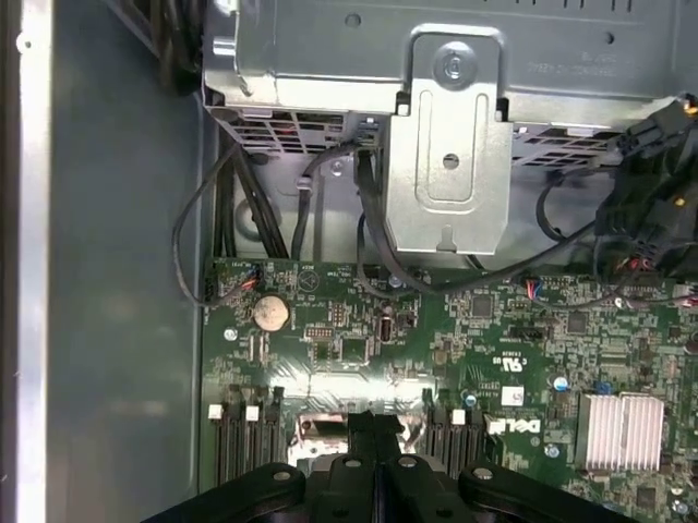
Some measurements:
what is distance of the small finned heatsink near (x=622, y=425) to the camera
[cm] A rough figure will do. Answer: About 25 cm.
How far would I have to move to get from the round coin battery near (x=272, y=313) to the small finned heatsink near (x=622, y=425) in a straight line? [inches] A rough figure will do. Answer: Close to 9 in.
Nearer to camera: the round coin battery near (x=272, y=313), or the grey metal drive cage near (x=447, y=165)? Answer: I'd say the grey metal drive cage.
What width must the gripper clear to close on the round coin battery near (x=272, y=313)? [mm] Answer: I'd say 21 mm.
